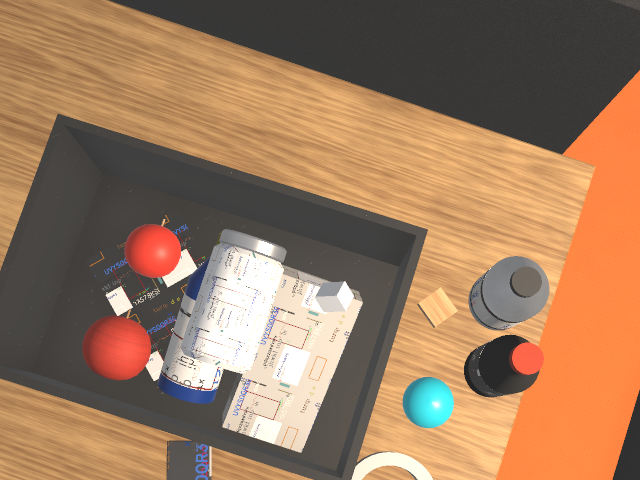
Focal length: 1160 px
**Tell me the distance between the camera and the box at 290,364.
A) 4.22 m
B) 0.67 m
C) 2.29 m
D) 1.24 m**
D

**What depth would a depth sensor at the camera report for the block at 437,307?
A) 0.66 m
B) 2.64 m
C) 1.32 m**
C

**Of the two, the surface at 12,217 and the jar at 234,301, which is closest to the camera?
A) the surface at 12,217
B) the jar at 234,301**
B

**Could you tell me how far apart the box at 290,364 and the surface at 184,413 really are?
A) 0.04 m
B) 0.15 m
C) 0.07 m**
B

**distance camera the surface at 312,135
A) 0.66 m
B) 1.36 m**
B

**Which object, the surface at 532,262 or the surface at 554,302, has more distance to the camera?
A) the surface at 532,262
B) the surface at 554,302**
B

